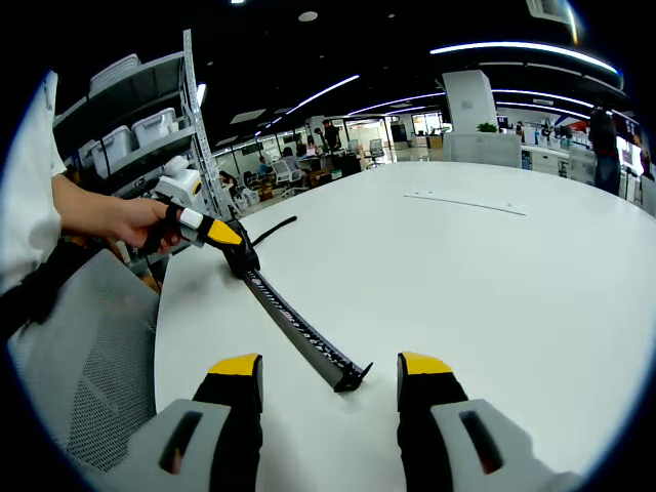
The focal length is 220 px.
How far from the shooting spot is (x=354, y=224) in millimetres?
401

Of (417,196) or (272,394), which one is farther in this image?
(417,196)

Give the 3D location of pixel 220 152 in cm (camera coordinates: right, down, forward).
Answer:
(-306.2, -280.2, 496.4)

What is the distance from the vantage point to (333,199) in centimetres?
60.6

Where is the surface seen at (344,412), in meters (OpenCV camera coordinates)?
(0.009, 0.106, 0.117)

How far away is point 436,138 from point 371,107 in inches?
76.43

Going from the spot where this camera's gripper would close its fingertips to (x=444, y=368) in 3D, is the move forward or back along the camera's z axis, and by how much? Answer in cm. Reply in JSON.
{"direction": "back", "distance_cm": 4.5}

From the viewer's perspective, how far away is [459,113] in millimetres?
3342

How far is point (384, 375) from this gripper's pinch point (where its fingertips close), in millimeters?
45

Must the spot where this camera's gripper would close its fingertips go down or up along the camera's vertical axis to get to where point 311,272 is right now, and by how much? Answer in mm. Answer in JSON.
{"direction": "up", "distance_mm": 37}

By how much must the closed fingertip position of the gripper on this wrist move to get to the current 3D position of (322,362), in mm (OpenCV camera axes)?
(-11, 21, 26)

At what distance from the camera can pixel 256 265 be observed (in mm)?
320

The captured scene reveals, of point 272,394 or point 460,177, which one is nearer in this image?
point 272,394

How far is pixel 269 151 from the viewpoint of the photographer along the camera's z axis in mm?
5265

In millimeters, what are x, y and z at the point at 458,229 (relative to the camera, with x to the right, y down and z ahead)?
(197, -38, 296)

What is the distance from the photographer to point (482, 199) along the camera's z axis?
1.247 ft

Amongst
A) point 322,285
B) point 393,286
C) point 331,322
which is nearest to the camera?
point 331,322

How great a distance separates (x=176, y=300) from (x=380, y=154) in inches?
222.13

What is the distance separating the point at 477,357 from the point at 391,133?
6.198m

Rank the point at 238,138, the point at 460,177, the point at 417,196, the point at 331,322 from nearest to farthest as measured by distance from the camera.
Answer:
the point at 331,322 → the point at 417,196 → the point at 460,177 → the point at 238,138

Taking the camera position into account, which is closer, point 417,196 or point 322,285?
point 322,285

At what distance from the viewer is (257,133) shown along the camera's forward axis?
200.91 inches

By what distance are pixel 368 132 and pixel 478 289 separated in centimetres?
610.5

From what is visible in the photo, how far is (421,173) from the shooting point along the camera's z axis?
69.9 centimetres

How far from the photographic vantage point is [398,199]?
48.7 centimetres

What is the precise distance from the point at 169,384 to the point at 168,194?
27.2cm

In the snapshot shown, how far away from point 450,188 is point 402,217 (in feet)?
0.775
